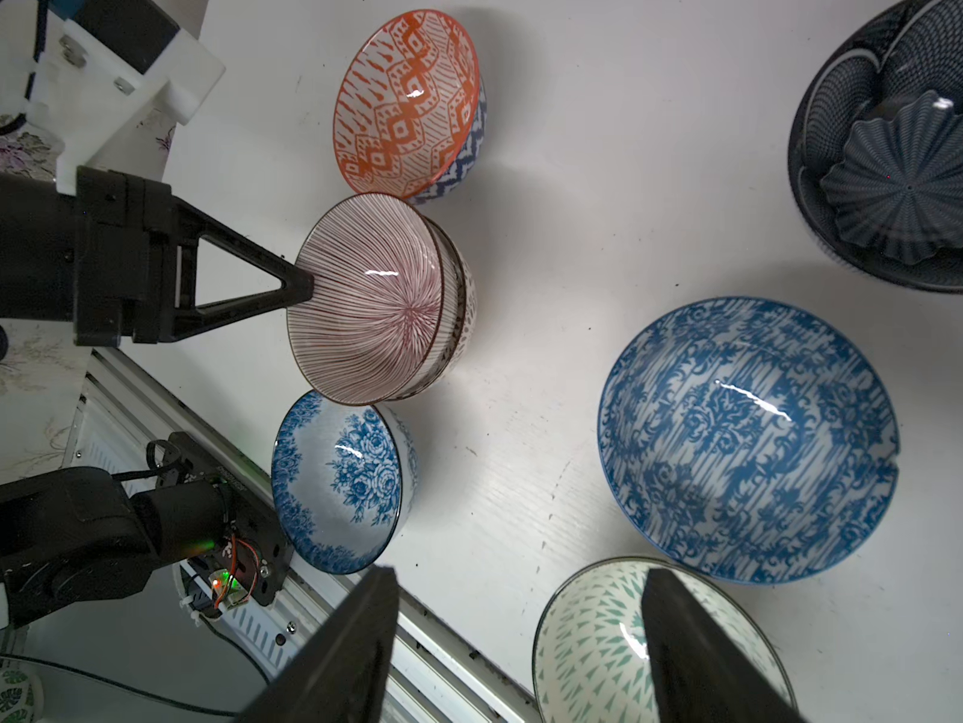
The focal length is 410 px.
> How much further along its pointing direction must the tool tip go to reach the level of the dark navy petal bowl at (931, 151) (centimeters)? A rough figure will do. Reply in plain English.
Roughly 15 cm.
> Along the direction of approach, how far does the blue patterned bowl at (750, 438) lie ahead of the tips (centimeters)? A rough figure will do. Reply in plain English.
11 cm along the approach axis.
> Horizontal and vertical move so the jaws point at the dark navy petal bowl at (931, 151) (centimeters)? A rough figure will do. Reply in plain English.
Adjust 19 cm to the right and 8 cm up.
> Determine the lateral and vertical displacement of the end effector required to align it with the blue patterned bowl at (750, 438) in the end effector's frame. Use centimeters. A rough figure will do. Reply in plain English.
The alignment correction needed for the blue patterned bowl at (750, 438) in the gripper's frame is 13 cm to the right and 4 cm down.
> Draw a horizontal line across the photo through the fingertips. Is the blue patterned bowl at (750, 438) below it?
No.
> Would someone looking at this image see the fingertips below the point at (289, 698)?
No.
